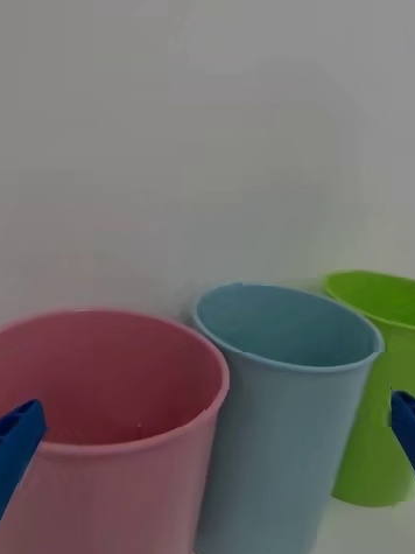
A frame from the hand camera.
> What's the extra depth of the spot at (x=218, y=270) beyond the spot at (x=122, y=336), in cm? Round it.
8
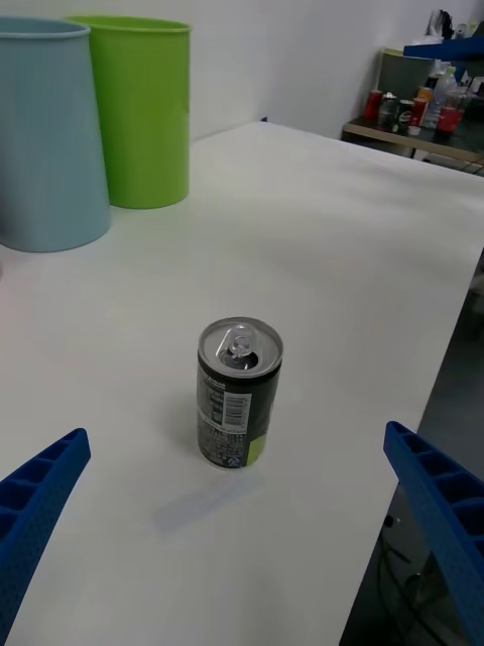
> What's the extra depth of the spot at (x=266, y=112) beyond the spot at (x=359, y=455), in cm? Round it.
73
